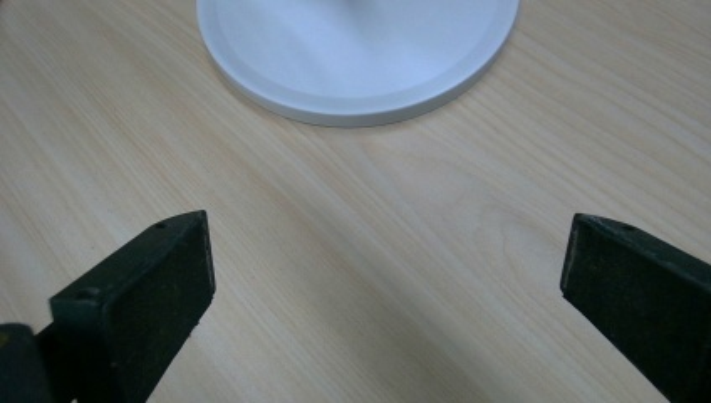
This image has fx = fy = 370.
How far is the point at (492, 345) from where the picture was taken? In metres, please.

Roughly 0.167 metres

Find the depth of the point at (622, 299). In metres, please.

Roughly 0.075 metres

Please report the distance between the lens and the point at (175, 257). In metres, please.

Roughly 0.072 metres

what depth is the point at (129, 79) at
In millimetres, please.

Roughly 230 millimetres

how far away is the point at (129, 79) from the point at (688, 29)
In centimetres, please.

Roughly 34.5 centimetres

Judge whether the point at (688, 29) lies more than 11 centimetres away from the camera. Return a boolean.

True

